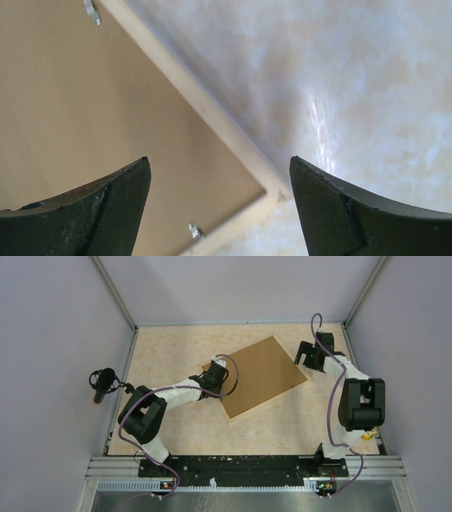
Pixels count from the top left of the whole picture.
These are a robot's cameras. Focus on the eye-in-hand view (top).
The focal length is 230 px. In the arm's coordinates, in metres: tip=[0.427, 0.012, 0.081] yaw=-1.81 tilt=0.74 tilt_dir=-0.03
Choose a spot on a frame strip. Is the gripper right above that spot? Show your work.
Frame strip: at (213, 115)
Spot straight below the gripper: (234, 142)
Gap right in the image ≈ -0.020 m
Gap up in the image ≈ 0.025 m
Image right, in the arm's axes = (cos(yaw), sin(yaw)) = (cos(-1.81), sin(-1.81)) = (-0.237, -0.972)
Image up, in the arm's axes = (-sin(yaw), cos(yaw)) = (0.972, -0.237)
Move = gap right × image right + gap up × image up = -0.020 × (-0.237, -0.972) + 0.025 × (0.972, -0.237) = (0.029, 0.014) m
Goal = tip + move = (0.427, 0.012) + (0.029, 0.014) = (0.456, 0.026) m
Length of the move = √(0.029² + 0.014²) = 0.032 m
Lined up (within 0.02 m)? 0.032 ≥ 0.02, so no
